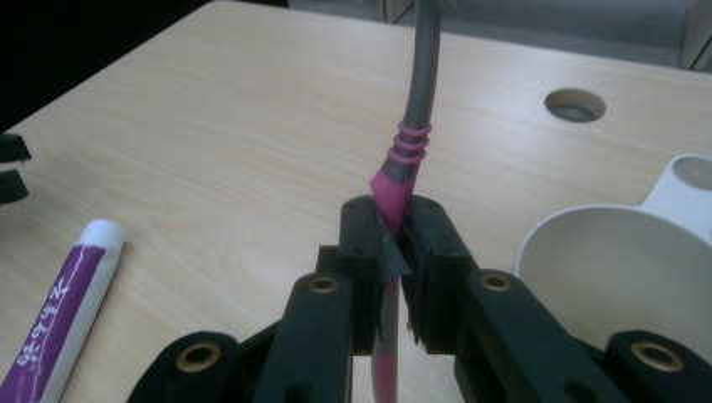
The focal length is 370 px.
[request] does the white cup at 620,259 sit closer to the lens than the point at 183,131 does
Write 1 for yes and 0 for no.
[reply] 1
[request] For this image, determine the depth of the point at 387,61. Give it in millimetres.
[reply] about 404 mm
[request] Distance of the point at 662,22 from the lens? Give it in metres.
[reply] about 1.508 m
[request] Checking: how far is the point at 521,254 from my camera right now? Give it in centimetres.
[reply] about 13.7 cm
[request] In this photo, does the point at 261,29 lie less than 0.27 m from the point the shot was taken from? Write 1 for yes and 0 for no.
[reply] 0
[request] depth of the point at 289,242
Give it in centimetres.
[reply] about 27.3 cm
